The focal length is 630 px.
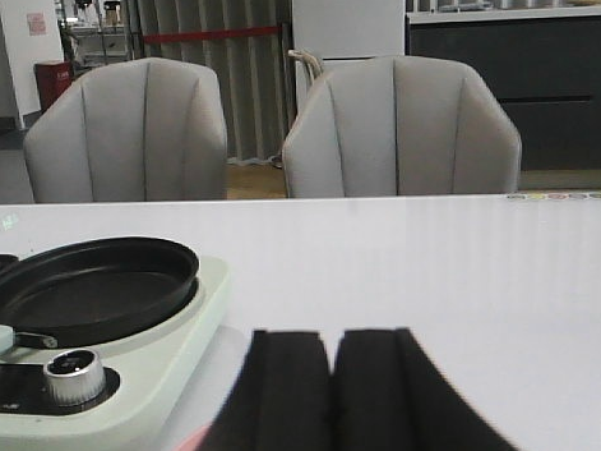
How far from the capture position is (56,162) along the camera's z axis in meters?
1.506

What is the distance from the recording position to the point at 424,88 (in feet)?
4.421

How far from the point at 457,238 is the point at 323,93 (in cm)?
66.4

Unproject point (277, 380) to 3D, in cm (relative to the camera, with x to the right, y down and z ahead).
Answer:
(-0.4, 2.4, 9.9)

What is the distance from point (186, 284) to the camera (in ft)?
1.599

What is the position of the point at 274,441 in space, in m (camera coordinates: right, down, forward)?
(-0.003, 0.028, 0.084)

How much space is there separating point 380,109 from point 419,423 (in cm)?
132.3

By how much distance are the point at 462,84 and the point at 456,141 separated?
12.0 cm

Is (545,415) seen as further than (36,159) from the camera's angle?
No

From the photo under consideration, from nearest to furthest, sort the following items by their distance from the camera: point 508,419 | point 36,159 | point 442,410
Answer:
point 442,410 < point 508,419 < point 36,159

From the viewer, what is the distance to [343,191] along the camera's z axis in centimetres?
135.9

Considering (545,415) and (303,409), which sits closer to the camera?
(303,409)

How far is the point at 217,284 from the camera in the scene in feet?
1.743

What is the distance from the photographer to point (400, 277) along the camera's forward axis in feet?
2.172

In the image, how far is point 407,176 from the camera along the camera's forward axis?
4.483 feet

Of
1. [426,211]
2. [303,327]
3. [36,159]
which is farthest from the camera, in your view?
[36,159]

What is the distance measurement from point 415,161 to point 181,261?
2.936 ft

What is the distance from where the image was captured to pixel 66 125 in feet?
4.954

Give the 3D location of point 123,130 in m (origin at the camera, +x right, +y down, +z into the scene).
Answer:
(-0.433, -0.231, 1.550)

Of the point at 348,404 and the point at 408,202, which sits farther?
the point at 408,202

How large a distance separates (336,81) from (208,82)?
13.03 inches

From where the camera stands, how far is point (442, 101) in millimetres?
1328

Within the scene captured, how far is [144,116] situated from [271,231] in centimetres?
85.8
